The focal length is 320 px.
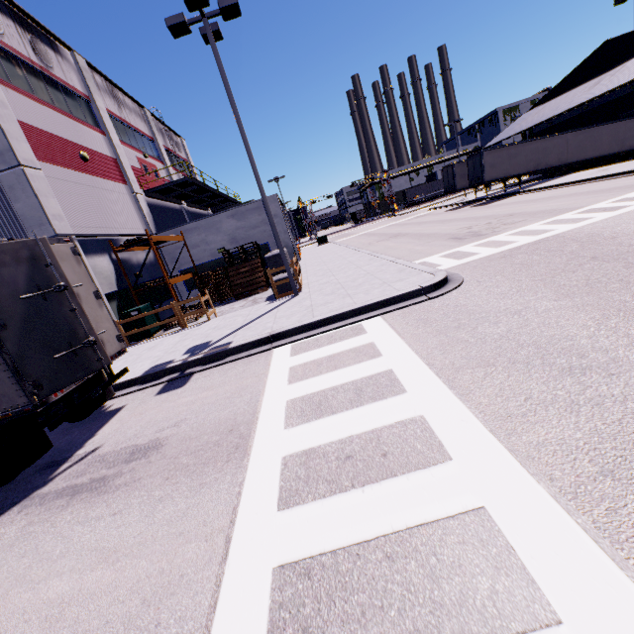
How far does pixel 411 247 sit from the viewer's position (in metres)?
17.7

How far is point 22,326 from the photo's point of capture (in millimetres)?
5215

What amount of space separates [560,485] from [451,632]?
1.47 metres

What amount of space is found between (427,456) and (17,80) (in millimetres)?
19560

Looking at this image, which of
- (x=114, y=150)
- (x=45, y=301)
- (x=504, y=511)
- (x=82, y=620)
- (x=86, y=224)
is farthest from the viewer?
(x=114, y=150)

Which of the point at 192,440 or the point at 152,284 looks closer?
the point at 192,440

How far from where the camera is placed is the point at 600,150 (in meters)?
28.8

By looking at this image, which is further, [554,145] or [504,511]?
[554,145]

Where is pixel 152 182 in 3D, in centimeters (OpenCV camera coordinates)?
(-1155, -940, 2220)

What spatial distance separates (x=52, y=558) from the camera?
11.9 feet

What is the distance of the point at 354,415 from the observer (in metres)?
4.45

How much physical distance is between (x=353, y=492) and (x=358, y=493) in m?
0.06

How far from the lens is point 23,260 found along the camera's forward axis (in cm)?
533

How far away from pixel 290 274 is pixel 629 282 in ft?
31.9

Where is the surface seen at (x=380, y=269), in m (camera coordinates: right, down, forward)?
(2.55, -1.88, 12.64)

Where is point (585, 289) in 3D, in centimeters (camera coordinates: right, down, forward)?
(506, -51, 597)

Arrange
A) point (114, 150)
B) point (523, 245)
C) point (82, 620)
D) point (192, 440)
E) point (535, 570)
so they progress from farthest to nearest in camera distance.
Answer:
point (114, 150)
point (523, 245)
point (192, 440)
point (82, 620)
point (535, 570)

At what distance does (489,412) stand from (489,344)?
1798 mm

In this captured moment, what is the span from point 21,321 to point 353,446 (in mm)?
5673

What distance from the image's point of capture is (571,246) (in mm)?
8836

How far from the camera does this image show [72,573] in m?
3.33

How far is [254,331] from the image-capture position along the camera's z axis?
953 centimetres

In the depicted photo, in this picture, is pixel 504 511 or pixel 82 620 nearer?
pixel 504 511
